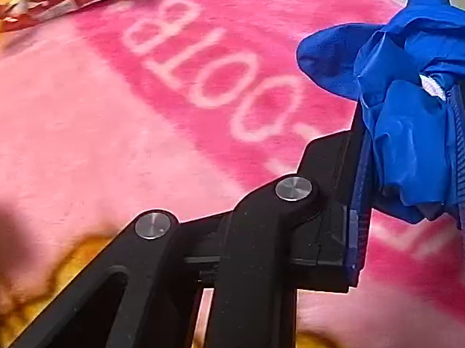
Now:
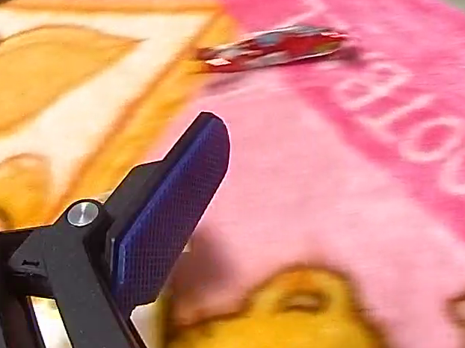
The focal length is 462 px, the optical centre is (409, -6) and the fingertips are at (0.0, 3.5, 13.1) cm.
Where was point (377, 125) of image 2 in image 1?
[164, 70]
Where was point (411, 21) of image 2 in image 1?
out of view
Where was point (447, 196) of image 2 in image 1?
[238, 144]
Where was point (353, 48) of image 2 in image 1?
out of view
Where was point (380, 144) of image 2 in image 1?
[168, 91]
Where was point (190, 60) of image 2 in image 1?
out of view
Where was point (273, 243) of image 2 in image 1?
[69, 214]
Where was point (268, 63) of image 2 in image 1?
[61, 12]
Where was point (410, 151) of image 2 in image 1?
[198, 96]
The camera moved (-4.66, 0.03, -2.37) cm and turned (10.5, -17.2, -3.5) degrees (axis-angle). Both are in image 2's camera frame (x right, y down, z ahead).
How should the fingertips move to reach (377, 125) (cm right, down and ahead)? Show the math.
Same point in image 1: (164, 70)
Lens distortion: too large to triangulate
Depth ≈ 26.5 cm
Right of the camera ≈ -1.9 cm
Down from the camera ≈ 7.8 cm
Offset = (right, down, depth) - fingertips = (-1.9, 7.8, 26.5) - (0.0, 3.5, 13.1) = (-1.9, 4.3, 13.4) cm
Between the fingers? no
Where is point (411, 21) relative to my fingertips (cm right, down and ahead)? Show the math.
Same point in image 1: out of view, so can't triangulate
Depth ≈ 36.3 cm
Right of the camera = (x - centre x) * depth / focal length = (411 - 409) * 36.3 / 462 = 0.2 cm
Down from the camera = (y - centre y) * depth / focal length = (21 - (-6)) * 36.3 / 462 = 2.1 cm
Offset = (right, down, depth) - fingertips = (0.2, 2.1, 36.3) - (0.0, 3.5, 13.1) = (0.2, -1.4, 23.2) cm
Between the fingers? no
